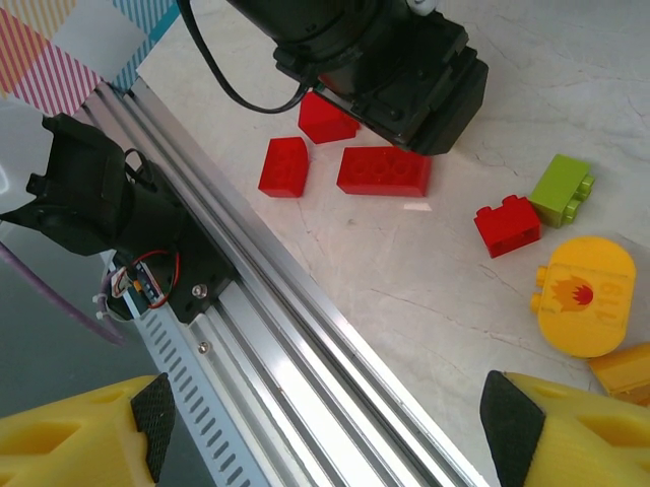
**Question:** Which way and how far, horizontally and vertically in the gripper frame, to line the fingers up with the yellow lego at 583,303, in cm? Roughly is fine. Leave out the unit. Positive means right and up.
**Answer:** (13, -4)

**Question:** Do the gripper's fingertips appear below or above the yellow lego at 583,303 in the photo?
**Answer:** below

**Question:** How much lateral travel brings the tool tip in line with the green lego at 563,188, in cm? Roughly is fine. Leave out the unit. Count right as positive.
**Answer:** 13

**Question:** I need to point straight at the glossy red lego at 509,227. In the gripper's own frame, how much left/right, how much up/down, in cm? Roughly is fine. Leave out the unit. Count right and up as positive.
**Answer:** (11, -2)

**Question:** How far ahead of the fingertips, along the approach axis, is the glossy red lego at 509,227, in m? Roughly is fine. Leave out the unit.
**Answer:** 0.14

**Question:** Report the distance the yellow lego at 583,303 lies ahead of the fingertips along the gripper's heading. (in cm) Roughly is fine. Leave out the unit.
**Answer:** 10

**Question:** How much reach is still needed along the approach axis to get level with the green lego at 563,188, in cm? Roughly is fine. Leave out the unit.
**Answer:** 15

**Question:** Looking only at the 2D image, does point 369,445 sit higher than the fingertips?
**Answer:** no

